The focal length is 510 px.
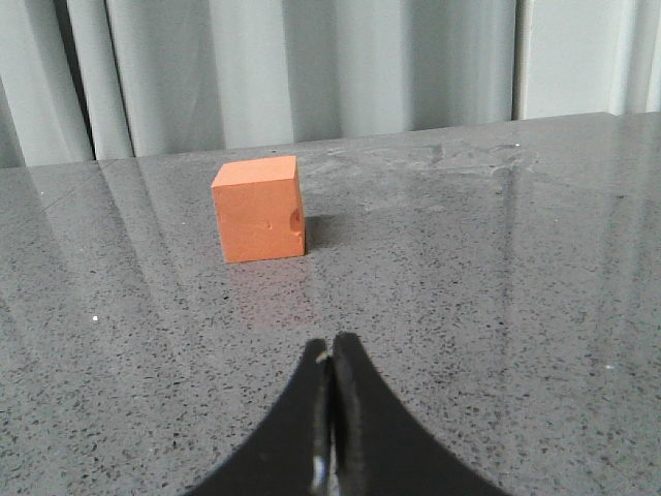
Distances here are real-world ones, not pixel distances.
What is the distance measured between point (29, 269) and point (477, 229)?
13.91 inches

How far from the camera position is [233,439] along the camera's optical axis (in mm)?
221

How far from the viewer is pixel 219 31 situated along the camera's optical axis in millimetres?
657

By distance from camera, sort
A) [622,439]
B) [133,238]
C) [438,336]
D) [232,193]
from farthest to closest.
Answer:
[133,238], [232,193], [438,336], [622,439]

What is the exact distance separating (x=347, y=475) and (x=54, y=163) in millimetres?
767

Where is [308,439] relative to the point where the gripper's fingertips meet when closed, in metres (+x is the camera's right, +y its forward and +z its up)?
(-0.006, -0.043, 0.003)

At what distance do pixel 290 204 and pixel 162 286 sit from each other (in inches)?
4.20

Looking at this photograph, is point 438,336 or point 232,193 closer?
point 438,336

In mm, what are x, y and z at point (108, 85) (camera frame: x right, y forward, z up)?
(-285, 670, 197)

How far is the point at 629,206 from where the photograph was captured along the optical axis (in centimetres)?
41.0

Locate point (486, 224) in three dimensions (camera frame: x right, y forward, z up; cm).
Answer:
(12.6, 40.1, 0.9)

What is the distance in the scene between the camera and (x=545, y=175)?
0.496m

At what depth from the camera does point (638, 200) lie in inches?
16.41

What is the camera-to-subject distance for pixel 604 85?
676 mm

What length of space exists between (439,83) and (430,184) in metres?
0.257

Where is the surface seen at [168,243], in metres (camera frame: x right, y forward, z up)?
(-0.132, 0.426, -0.006)

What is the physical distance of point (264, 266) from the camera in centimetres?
37.2

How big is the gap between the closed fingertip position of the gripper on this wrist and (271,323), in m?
0.189

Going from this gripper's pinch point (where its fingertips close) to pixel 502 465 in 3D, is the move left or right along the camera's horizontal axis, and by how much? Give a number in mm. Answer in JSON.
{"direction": "right", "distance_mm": 64}

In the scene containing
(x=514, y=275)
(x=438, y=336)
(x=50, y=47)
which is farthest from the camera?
(x=50, y=47)

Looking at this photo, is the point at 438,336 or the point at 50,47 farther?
the point at 50,47

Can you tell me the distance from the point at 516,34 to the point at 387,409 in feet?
2.306

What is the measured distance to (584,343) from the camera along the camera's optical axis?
25.8 cm

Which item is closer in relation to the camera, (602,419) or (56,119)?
(602,419)

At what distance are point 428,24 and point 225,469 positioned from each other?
0.684m

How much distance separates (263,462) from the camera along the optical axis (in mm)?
68

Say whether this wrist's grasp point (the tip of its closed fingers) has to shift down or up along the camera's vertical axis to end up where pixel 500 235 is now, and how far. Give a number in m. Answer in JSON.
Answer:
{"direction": "up", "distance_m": 0.033}
